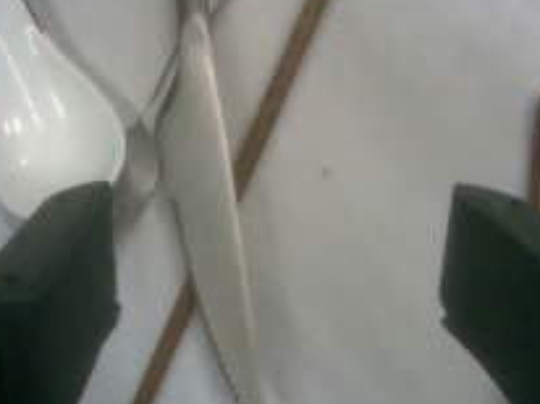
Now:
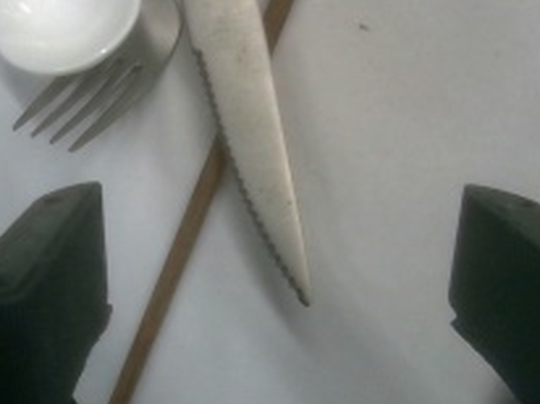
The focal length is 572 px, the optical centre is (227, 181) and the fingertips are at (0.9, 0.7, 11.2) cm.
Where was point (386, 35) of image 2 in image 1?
[346, 180]
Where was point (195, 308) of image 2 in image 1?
out of view
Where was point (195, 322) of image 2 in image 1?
out of view
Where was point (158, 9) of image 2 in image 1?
[140, 154]
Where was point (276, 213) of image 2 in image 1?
[237, 356]
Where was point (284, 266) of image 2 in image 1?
out of view
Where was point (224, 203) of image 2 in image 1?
[192, 336]
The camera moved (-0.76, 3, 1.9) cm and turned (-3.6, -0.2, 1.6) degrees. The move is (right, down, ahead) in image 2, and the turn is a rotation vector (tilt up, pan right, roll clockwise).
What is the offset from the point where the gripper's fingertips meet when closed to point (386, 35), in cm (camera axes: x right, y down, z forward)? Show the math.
Match in image 1: (346, 180)
Lens distortion: small
Without the rotation = (346, 180) rotated by (3.6, 0.2, -1.6) degrees = (348, 141)
Parallax in y = 141 - 35 = 106 px
Pixels from centre = 141 - 181 = -40 px
Depth = (focal length * move down - pixels from centre * move ahead) / parallax = (572 * 3 - (-40) * 1.9) / 106 = (1716 - (-76)) / 106 = 1792 / 106 = 16.9 cm
Right of the camera = (x - centre x) * depth / focal length = (386 - 227) * 16.9 / 572 = 4.7 cm
Down from the camera = (y - centre y) * depth / focal length = (35 - 181) * 16.9 / 572 = -4.3 cm
Offset = (right, down, depth) - fingertips = (4.7, -4.3, 16.9) - (0.9, 0.7, 11.2) = (3.8, -5.0, 5.7) cm
Would closing now pinch that exact spot? no
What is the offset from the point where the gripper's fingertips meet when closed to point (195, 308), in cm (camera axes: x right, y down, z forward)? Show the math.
Match in image 1: out of view, so can't triangulate
Estimated depth: about 15.5 cm
Right of the camera = (x - centre x) * depth / focal length = (195 - 227) * 15.5 / 572 = -0.9 cm
Down from the camera = (y - centre y) * depth / focal length = (308 - 181) * 15.5 / 572 = 3.4 cm
Offset = (right, down, depth) - fingertips = (-0.9, 3.4, 15.5) - (0.9, 0.7, 11.2) = (-1.8, 2.7, 4.3) cm
Would closing now pinch that exact spot? no
